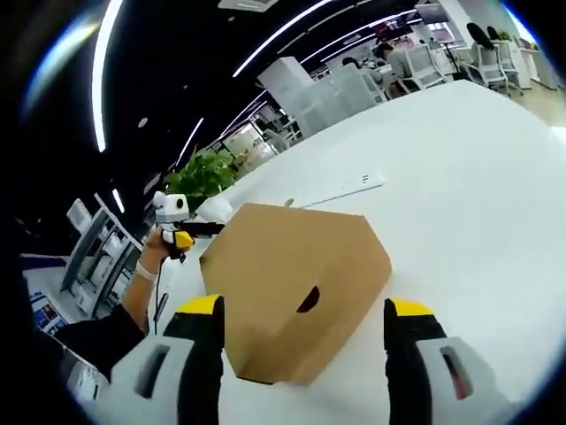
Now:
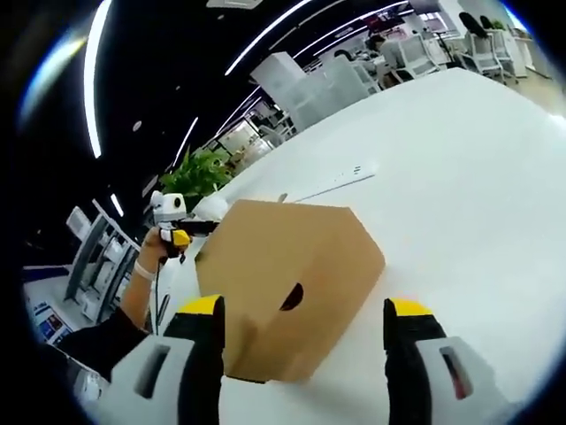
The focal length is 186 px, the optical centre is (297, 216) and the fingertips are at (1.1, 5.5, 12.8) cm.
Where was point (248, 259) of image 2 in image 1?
[258, 263]
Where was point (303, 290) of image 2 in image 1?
[319, 293]
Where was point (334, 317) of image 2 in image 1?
[343, 321]
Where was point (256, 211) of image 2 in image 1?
[266, 215]
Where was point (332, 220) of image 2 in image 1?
[346, 228]
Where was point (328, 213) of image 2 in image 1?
[342, 221]
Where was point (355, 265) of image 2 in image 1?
[366, 270]
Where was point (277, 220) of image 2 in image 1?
[288, 226]
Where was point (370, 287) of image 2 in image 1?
[376, 293]
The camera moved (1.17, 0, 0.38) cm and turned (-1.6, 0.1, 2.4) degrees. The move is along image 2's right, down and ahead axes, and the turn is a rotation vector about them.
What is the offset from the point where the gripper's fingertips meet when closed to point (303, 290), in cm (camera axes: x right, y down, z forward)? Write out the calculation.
Match in image 1: (319, 293)
Lens distortion: small
Without the rotation = (319, 293) rotated by (1.6, -0.1, -2.4) degrees = (321, 286)
Disparity in x = 321 - 303 = 18 px
Pixels from centre = 321 - 297 = 24 px
Depth = (focal length × move right - pixels from centre × move ahead) / disparity = (186 × 1.17 - 24 × 0.38) / 18 = (217.62 - 9.12) / 18 = 208.5 / 18 = 11.6 cm
Right of the camera ≈ 0.4 cm
Down from the camera ≈ 4.9 cm
From the fingertips = (right, down, depth) - fingertips = (0.4, 4.9, 11.6) - (1.1, 5.5, 12.8) = (-0.7, -0.6, -1.2) cm
Between the fingers? yes
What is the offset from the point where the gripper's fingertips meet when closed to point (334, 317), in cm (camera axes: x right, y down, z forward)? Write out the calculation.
Match in image 1: (343, 321)
Lens distortion: too large to triangulate
Depth by eye ≈ 13.7 cm
Right of the camera ≈ 3.1 cm
Down from the camera ≈ 8.4 cm
From the fingertips = (right, down, depth) - fingertips = (3.1, 8.4, 13.7) - (1.1, 5.5, 12.8) = (2.0, 2.9, 0.9) cm
Between the fingers? no
